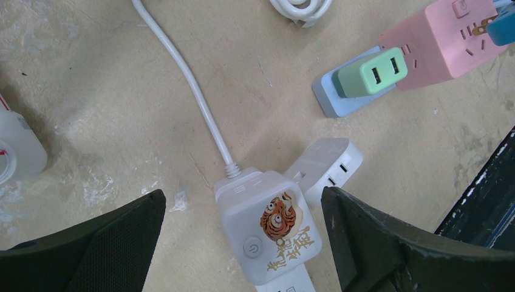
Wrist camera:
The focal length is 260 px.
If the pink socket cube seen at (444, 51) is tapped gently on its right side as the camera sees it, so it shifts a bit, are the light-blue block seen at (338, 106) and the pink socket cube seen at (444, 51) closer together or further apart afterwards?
closer together
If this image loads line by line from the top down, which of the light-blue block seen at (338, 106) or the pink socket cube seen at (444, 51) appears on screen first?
the pink socket cube
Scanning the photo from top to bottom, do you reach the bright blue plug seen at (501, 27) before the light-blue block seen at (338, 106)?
yes
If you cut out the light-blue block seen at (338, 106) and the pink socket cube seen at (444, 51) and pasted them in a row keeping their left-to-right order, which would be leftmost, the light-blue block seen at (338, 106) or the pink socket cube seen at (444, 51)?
the light-blue block
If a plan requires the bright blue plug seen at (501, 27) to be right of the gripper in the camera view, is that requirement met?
yes
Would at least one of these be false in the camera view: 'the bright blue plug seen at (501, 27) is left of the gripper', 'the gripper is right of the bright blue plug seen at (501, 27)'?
yes
